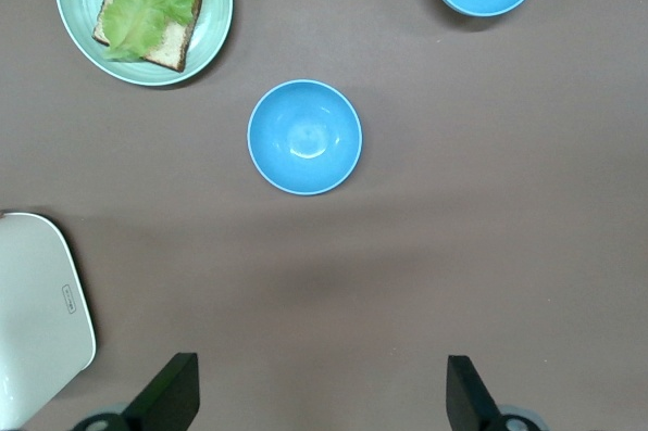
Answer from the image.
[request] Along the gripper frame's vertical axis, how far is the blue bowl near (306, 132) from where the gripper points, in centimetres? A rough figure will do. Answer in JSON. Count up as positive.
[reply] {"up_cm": 12}
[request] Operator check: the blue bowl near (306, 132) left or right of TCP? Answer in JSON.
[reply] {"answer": "left"}
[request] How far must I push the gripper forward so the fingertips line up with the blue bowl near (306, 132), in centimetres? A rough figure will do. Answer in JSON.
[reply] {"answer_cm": 38}
